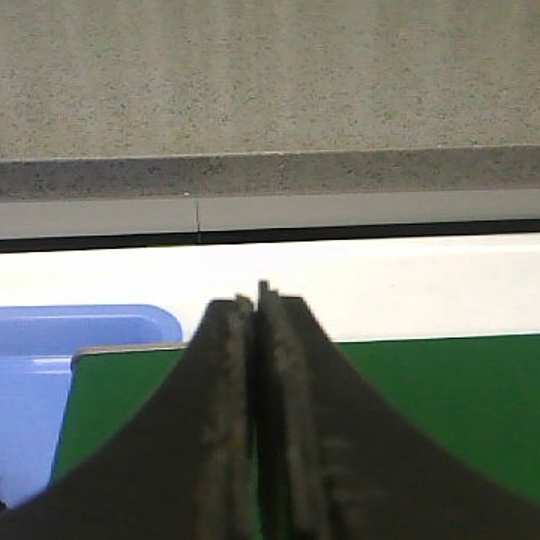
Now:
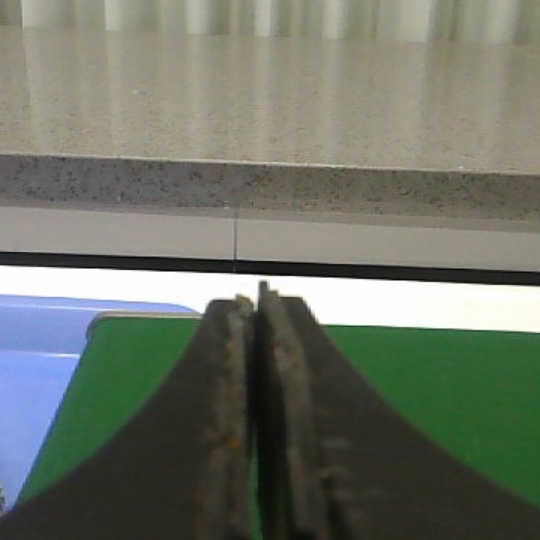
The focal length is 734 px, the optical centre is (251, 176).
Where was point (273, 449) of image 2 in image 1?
on the gripper
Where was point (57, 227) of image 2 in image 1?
[31, 218]
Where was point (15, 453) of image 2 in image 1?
[24, 464]
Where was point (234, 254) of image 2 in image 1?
[198, 226]
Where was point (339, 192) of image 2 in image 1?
[288, 174]
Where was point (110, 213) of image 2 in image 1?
[79, 204]
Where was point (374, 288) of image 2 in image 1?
[324, 253]
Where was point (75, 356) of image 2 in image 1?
[63, 357]
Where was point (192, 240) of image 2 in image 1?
[157, 220]
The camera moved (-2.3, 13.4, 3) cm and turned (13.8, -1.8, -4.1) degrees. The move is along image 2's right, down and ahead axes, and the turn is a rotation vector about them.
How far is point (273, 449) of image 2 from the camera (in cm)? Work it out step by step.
Same point in image 1: it moves with the camera, so can't triangulate
Estimated depth ~ 9.5 cm
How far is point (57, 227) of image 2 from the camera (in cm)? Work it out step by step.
Same point in image 1: (31, 218)
Lens distortion: small
Corrected for the turn = (31, 218) rotated by (-13.8, 1.8, 4.1) degrees = (38, 384)
Shift in y = 384 - 227 = 157 px
Pixels from centre = 384 - 176 = 208 px
Depth = (focal length * move down - pixels from centre * move ahead) / shift = (734 * 13.4 - 208 * 3) / 157 = (9835.6 - 624) / 157 = 9211.6 / 157 = 58.7 cm
